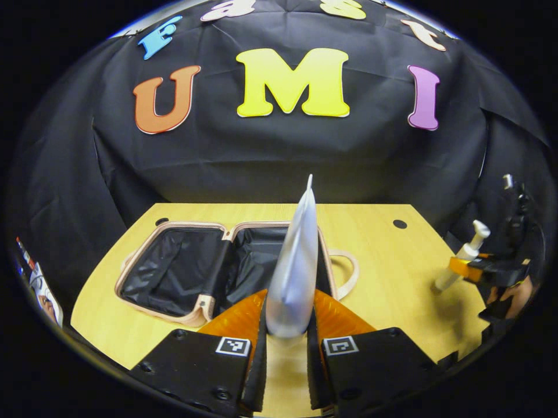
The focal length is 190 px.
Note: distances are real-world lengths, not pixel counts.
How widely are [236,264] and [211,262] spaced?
5.5 centimetres

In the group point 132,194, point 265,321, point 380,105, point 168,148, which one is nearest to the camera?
point 265,321

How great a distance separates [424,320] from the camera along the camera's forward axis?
22.7 cm

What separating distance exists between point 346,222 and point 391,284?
0.274 meters

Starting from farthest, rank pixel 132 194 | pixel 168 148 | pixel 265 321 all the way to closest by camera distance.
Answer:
1. pixel 132 194
2. pixel 168 148
3. pixel 265 321

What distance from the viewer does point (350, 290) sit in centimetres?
32.2

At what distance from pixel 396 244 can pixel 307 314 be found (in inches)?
19.38

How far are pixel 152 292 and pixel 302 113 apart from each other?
650 millimetres

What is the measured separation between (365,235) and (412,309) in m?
0.290

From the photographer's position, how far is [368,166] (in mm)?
560

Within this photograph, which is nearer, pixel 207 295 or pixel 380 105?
pixel 207 295

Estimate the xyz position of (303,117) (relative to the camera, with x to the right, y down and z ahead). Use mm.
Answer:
(70, -312, 485)

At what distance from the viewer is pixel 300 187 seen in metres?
0.623

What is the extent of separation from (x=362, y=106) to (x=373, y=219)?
16.90 inches

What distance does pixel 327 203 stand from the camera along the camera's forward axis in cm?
65.6

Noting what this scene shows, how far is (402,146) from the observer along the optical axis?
0.504 meters

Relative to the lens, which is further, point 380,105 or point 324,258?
point 380,105

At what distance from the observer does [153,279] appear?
1.018ft

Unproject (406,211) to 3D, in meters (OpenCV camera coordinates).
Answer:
(0.502, 0.010, 0.601)

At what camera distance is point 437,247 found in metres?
0.415

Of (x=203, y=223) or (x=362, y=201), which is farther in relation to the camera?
(x=362, y=201)

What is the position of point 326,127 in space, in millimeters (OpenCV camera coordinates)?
(142, -283, 496)

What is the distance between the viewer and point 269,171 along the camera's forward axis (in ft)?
1.942
